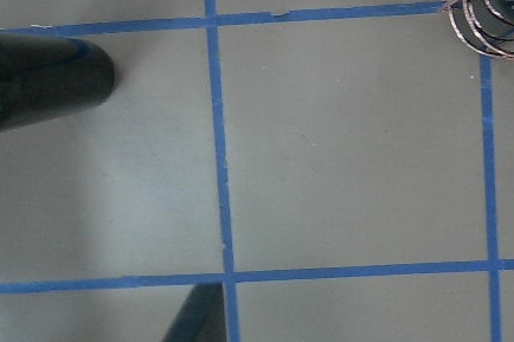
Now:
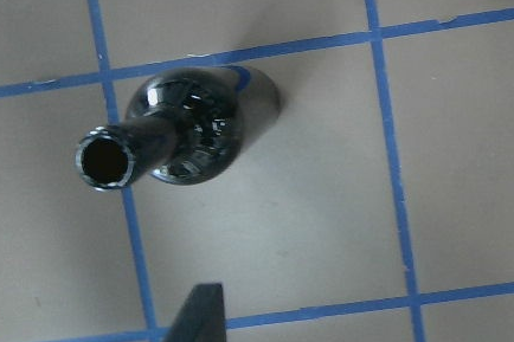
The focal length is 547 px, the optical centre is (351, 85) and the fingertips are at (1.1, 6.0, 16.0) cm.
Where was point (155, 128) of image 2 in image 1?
out of view
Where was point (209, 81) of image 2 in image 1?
out of view
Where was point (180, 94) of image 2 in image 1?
out of view
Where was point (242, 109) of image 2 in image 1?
[42, 77]
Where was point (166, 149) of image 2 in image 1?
out of view
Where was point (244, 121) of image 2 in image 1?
[29, 86]
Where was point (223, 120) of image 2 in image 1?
out of view
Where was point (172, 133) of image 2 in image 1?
out of view
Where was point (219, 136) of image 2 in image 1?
out of view
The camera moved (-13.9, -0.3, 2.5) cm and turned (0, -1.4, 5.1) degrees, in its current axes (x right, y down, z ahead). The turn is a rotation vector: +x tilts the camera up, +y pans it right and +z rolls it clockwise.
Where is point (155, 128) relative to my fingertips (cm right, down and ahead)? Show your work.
In image 1: out of view, so can't triangulate
Depth ≈ 27.2 cm
Right of the camera = (x - centre x) * depth / focal length = (155 - 351) * 27.2 / 547 = -9.7 cm
Down from the camera = (y - centre y) * depth / focal length = (128 - 85) * 27.2 / 547 = 2.1 cm
Offset = (right, down, depth) - fingertips = (-9.7, 2.1, 27.2) - (1.1, 6.0, 16.0) = (-10.8, -3.9, 11.2) cm
Is that point where the fingertips would close? no
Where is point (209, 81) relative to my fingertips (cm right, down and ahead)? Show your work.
In image 1: out of view, so can't triangulate
Depth ≈ 33.5 cm
Right of the camera = (x - centre x) * depth / focal length = (209 - 351) * 33.5 / 547 = -8.7 cm
Down from the camera = (y - centre y) * depth / focal length = (81 - 85) * 33.5 / 547 = -0.2 cm
Offset = (right, down, depth) - fingertips = (-8.7, -0.2, 33.5) - (1.1, 6.0, 16.0) = (-9.8, -6.2, 17.5) cm
Is that point where the fingertips would close? no
